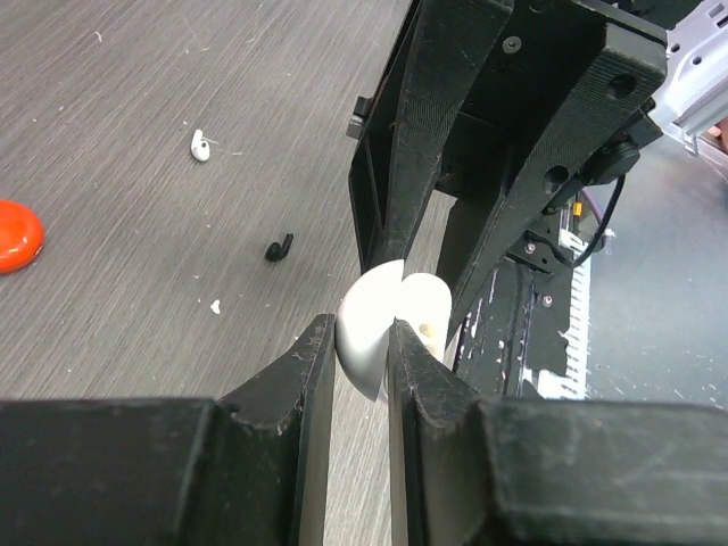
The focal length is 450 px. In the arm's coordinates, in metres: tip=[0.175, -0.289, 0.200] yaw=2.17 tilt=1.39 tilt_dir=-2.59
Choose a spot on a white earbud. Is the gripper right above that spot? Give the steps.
White earbud: pixel (200, 148)
Where the gripper would land: (357, 325)
Offset right in the picture ≈ -0.086 m
Offset up in the picture ≈ 0.207 m
Picture right, in the arm's axes = (cos(yaw), sin(yaw)) = (cos(2.17), sin(2.17)) = (-0.564, 0.826)
Picture up, in the arm's axes = (-sin(yaw), cos(yaw)) = (-0.826, -0.564)
Move = offset right · picture right + offset up · picture up = -0.086 · (-0.564, 0.826) + 0.207 · (-0.826, -0.564) = (-0.122, -0.188) m
Goal = tip + move = (0.175, -0.289) + (-0.122, -0.188) = (0.053, -0.477) m
Distance to move = √((-0.122)² + (-0.188)²) = 0.224 m
Lined up (within 0.02 m)? 0.224 ≥ 0.02, so no
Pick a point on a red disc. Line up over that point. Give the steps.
Red disc: pixel (21, 228)
Where the gripper would land: (357, 325)
Offset right in the picture ≈ -0.178 m
Offset up in the picture ≈ 0.103 m
Picture right, in the arm's axes = (cos(yaw), sin(yaw)) = (cos(2.17), sin(2.17)) = (-0.564, 0.826)
Picture up, in the arm's axes = (-sin(yaw), cos(yaw)) = (-0.826, -0.564)
Move = offset right · picture right + offset up · picture up = -0.178 · (-0.564, 0.826) + 0.103 · (-0.826, -0.564) = (0.015, -0.205) m
Goal = tip + move = (0.175, -0.289) + (0.015, -0.205) = (0.190, -0.494) m
Distance to move = √(0.015² + (-0.205)²) = 0.206 m
Lined up already (within 0.02 m)? 0.206 ≥ 0.02, so no
